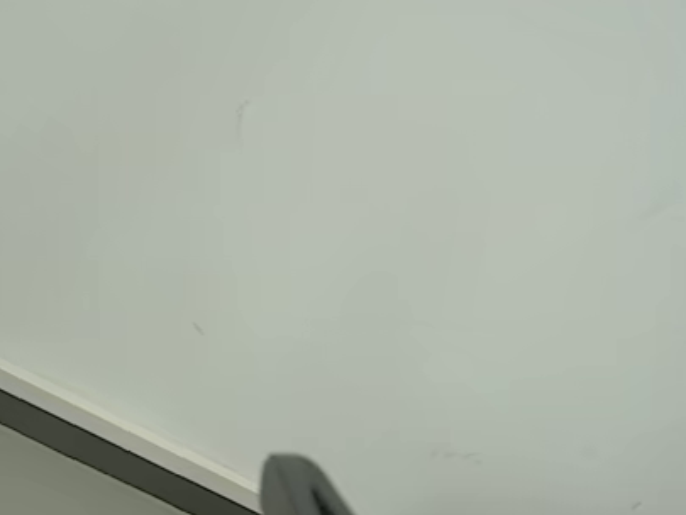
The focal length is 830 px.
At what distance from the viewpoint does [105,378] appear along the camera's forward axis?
2.506 ft

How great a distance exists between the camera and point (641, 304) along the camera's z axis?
0.812 m

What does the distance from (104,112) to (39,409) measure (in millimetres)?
289

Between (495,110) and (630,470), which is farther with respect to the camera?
(630,470)

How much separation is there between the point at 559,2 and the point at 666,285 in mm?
262

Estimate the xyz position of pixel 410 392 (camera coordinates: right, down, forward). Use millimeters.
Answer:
(62, 126, 818)

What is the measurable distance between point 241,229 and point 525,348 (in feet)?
0.919

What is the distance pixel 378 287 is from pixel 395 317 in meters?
0.036

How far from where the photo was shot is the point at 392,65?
2.254 feet

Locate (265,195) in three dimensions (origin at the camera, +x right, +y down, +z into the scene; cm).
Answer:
(-6.4, -5.1, 71.2)

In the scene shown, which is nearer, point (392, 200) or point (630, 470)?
point (392, 200)

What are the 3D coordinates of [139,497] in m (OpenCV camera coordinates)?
(-0.199, 0.244, 0.820)

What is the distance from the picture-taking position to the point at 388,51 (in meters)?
0.682

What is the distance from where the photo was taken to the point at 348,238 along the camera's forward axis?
74.0cm

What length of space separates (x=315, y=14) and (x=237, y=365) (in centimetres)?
30.4

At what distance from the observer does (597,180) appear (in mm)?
754

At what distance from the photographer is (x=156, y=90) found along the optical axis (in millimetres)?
660

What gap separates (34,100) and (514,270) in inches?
16.57

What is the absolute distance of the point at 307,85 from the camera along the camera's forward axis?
682 mm

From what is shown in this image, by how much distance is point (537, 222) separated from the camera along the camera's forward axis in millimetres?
763
